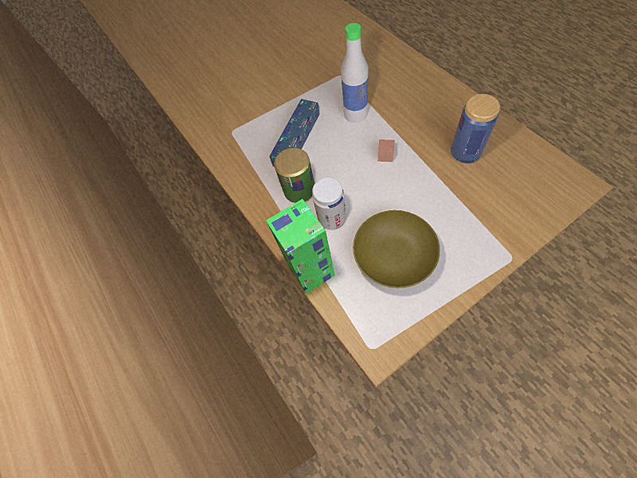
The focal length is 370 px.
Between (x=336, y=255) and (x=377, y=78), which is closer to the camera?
(x=336, y=255)

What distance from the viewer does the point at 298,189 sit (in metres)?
0.79

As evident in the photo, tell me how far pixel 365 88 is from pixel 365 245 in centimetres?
36.6

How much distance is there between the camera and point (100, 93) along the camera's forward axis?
215.8 centimetres

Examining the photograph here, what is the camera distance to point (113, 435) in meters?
0.34

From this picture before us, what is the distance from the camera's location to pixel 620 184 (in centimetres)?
154.3

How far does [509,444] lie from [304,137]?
1.15 metres

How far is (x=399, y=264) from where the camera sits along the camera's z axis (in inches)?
29.59

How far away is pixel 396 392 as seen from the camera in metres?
1.30

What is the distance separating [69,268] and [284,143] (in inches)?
20.92

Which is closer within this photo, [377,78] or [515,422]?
[377,78]

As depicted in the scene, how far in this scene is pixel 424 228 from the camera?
0.75m

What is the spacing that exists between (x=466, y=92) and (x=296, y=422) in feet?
3.73

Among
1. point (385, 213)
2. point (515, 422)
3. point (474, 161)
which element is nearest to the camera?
point (385, 213)

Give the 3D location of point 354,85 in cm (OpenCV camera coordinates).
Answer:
(8.0, -34.0, 82.7)

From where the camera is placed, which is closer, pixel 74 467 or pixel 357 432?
pixel 74 467

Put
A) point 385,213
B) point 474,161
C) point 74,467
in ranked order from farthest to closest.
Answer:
1. point 474,161
2. point 385,213
3. point 74,467

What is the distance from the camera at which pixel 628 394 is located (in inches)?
47.91

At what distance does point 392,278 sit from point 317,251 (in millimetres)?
196

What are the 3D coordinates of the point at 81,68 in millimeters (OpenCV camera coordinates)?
(-1446, -1038, 2277)

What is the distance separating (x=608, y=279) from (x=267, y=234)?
132.5 centimetres

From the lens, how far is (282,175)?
29.74 inches

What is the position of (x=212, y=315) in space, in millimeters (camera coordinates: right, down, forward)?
(-327, 236, 1148)
